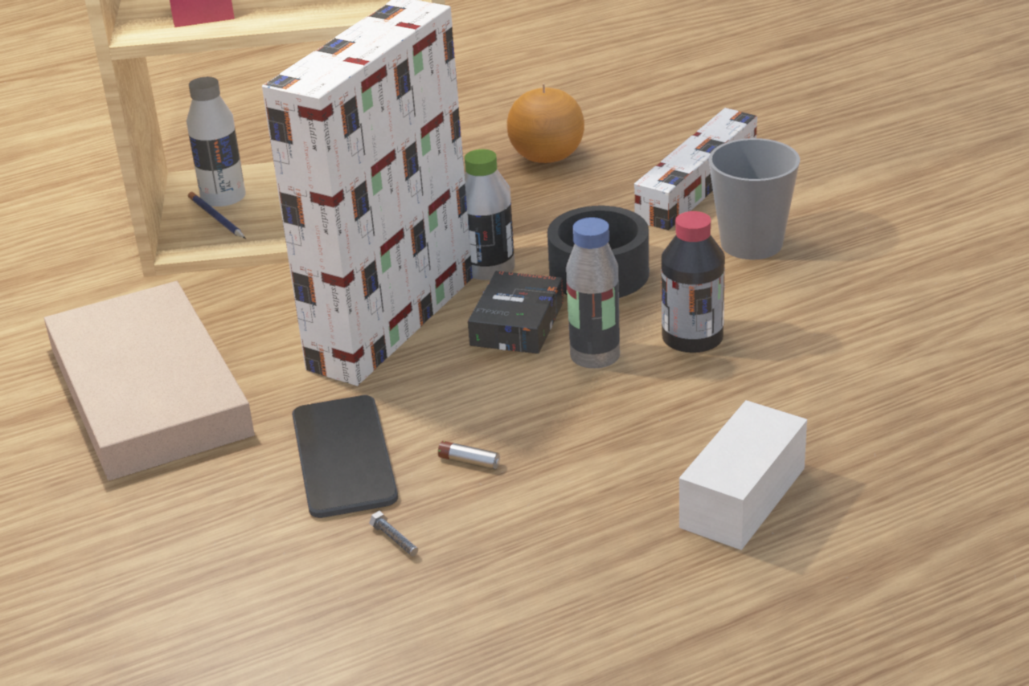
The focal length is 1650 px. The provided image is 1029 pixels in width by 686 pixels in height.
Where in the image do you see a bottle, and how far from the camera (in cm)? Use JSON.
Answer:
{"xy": [693, 287], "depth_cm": 142.0}

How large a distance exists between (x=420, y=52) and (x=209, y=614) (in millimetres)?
507

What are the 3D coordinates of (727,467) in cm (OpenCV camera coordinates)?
(16.1, 9.4, 124.5)

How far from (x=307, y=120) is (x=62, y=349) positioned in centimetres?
33.2

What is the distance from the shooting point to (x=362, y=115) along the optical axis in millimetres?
1348

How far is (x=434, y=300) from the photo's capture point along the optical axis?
1.527 metres

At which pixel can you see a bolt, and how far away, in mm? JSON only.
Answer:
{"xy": [392, 532], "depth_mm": 1264}

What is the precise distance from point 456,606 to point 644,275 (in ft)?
1.509

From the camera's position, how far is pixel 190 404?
1.375 metres

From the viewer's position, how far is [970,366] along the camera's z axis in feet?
4.656

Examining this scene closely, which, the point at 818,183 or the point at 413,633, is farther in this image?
the point at 818,183

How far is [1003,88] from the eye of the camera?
1.858 meters

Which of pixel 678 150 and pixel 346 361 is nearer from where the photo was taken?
pixel 346 361

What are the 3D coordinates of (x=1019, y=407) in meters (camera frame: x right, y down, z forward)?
(0.419, 0.054, 1.367)

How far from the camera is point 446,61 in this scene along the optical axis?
1.443 m

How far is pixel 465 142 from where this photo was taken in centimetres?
182.1

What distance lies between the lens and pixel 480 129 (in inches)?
72.64

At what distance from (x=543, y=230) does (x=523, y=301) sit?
17.9 centimetres

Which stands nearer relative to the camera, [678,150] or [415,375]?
[415,375]
